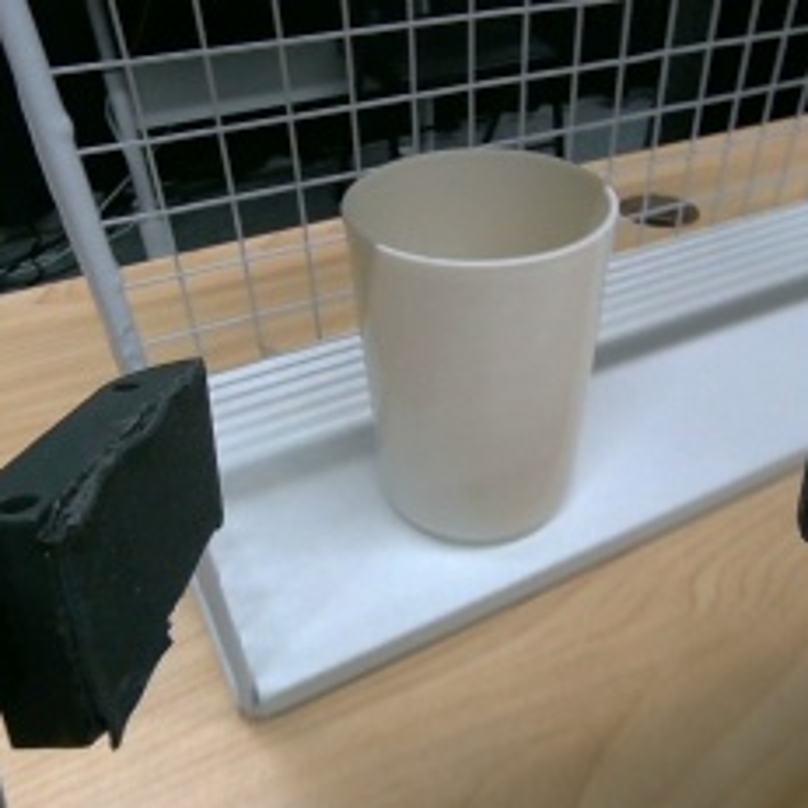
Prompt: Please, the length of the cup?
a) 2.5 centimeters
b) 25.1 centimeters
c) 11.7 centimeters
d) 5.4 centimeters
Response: c

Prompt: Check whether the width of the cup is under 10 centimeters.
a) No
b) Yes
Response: b

